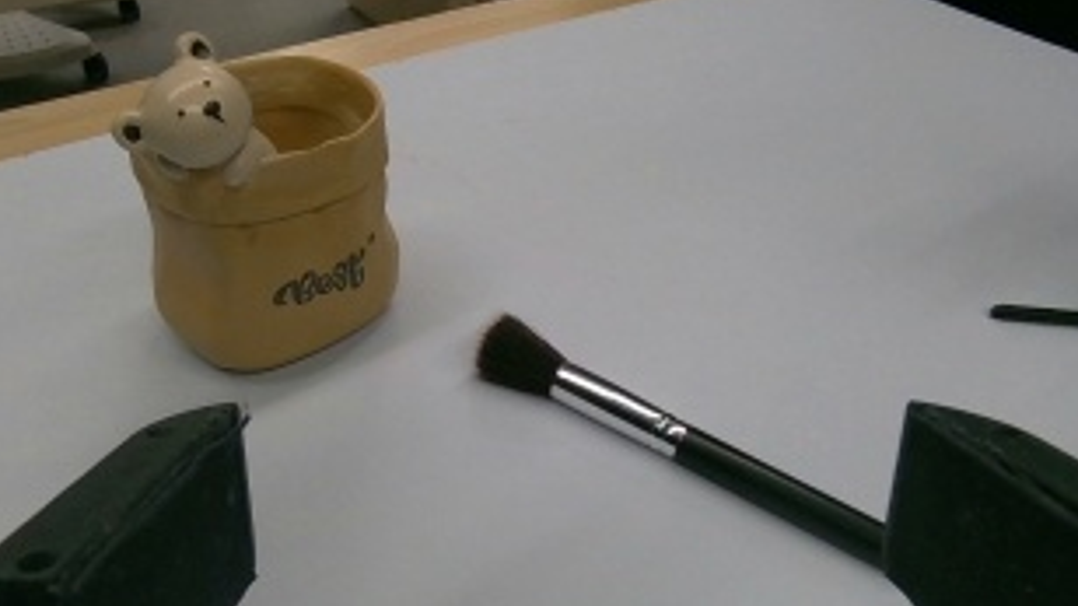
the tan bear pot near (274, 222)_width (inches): 2.9
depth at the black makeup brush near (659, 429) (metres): 0.239
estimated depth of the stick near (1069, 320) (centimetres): 29.8
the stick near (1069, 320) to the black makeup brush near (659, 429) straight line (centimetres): 19.0
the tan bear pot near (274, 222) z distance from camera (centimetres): 22.1
